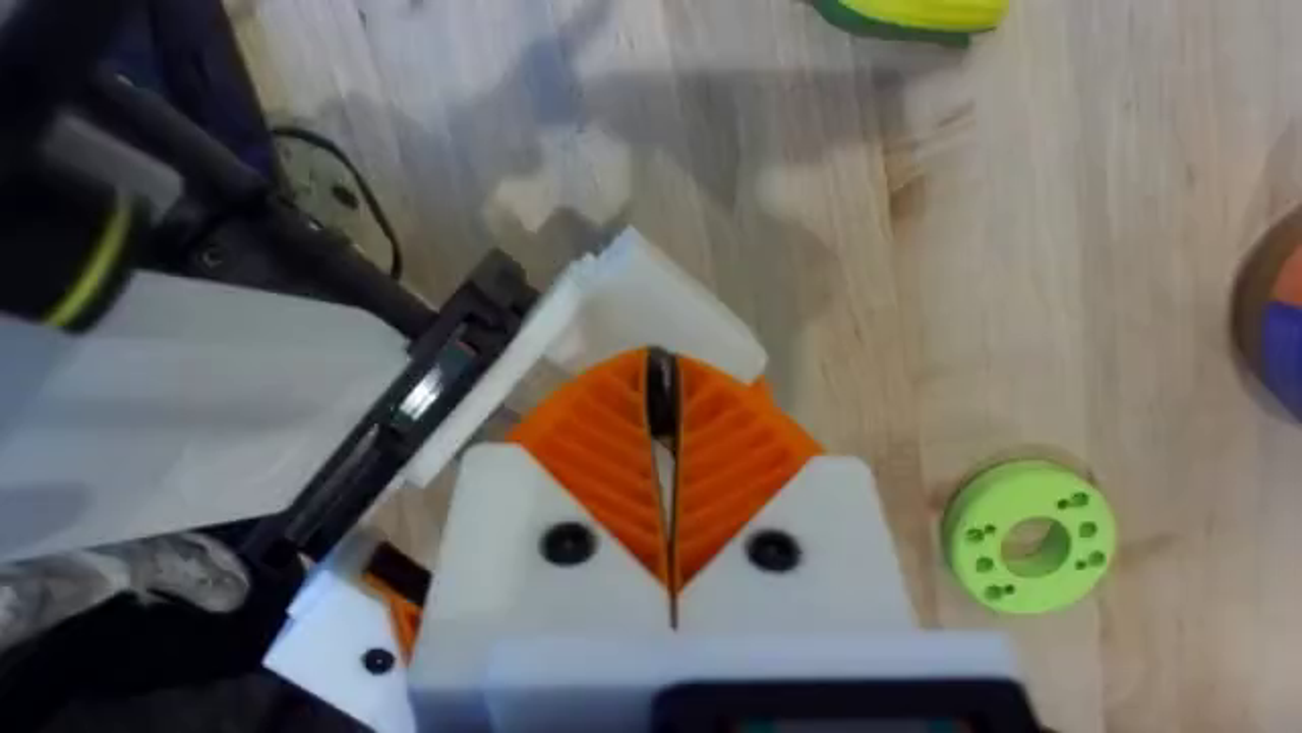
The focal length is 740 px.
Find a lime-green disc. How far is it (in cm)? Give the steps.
Pixel: (1038, 581)
Edge pixels: (942, 537), (1115, 537)
Span in pixels = 1115 - 942 = 173 px
Physical span ≈ 9.1 cm
Depth = focal length · physical span / span in pixels = 740 · 9.1 / 173 = 38.9 cm
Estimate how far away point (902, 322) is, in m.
0.385
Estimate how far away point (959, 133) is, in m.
0.357
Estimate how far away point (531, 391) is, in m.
0.204
